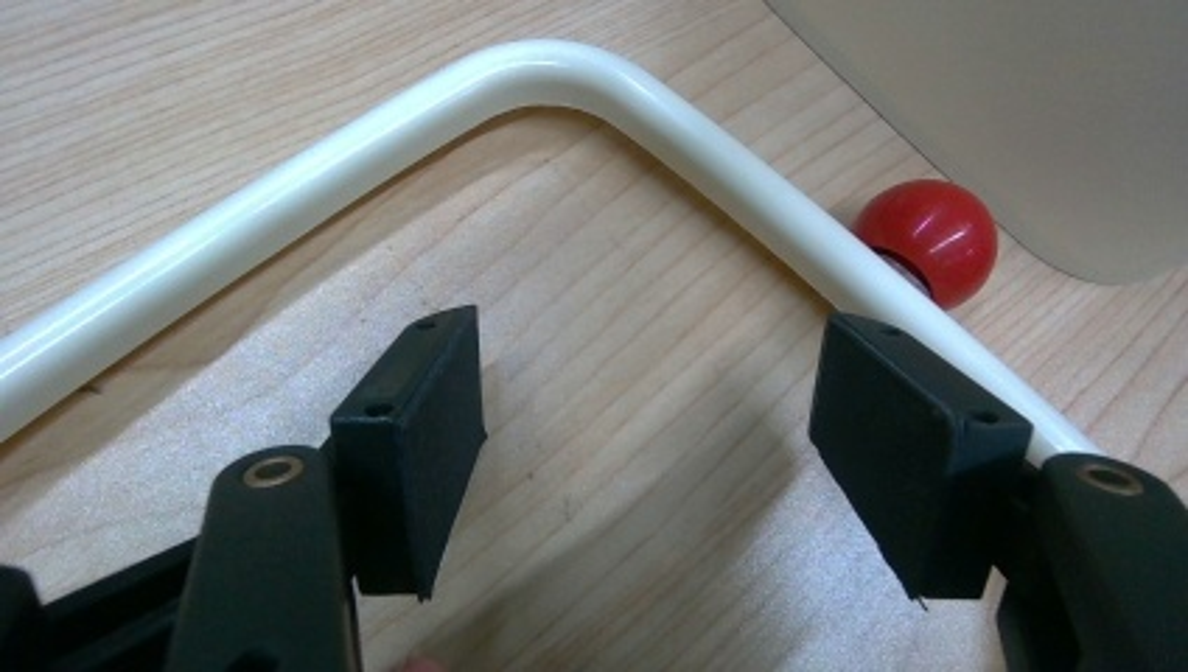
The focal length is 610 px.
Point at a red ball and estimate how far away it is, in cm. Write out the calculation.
Pixel: (926, 222)
Endpoints: (886, 190), (988, 277)
Size in pixels = √((988 - 886)² + (277 - 190)²) = 134 px
Physical size ≈ 2.4 cm
Depth = focal length × physical size / size in pixels = 610 × 2.4 / 134 = 10.9 cm
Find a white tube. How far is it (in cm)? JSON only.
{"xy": [542, 74], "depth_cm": 11.4}
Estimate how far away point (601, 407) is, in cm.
11.0
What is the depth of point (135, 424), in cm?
10.0
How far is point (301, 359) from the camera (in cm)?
10.7
